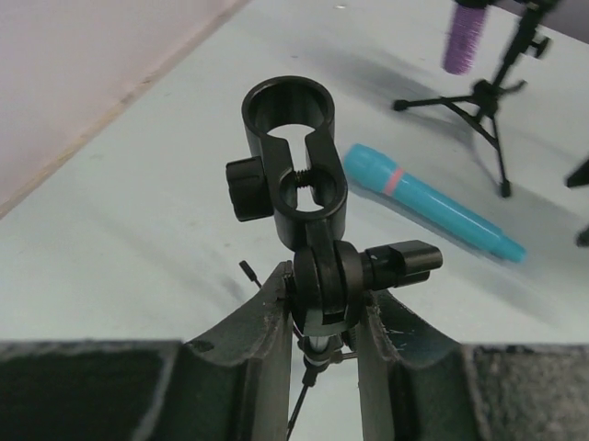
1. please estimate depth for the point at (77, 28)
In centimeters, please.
49.1 cm.
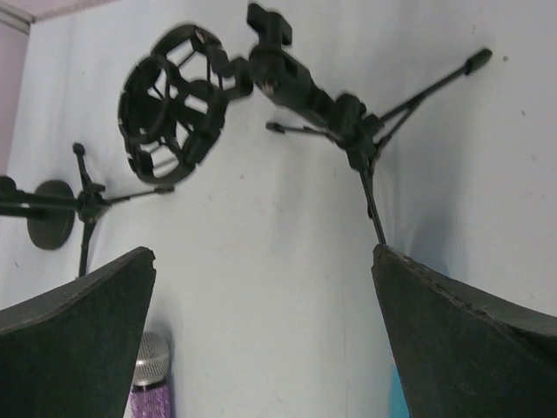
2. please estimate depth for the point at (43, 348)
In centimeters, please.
7.2 cm.
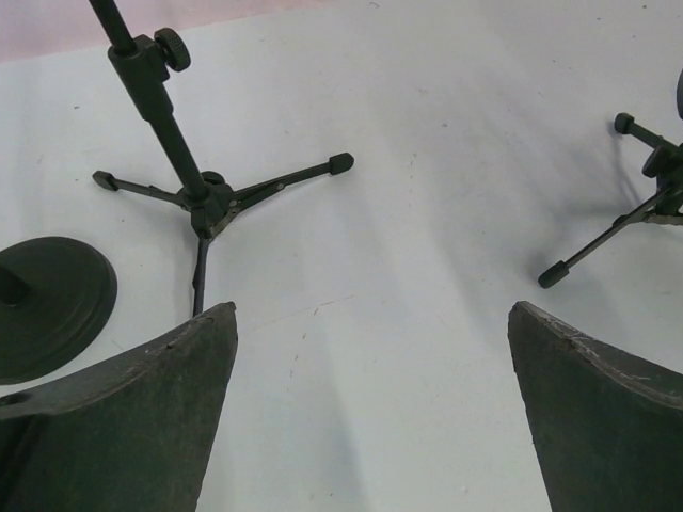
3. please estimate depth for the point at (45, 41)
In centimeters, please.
54.0 cm.
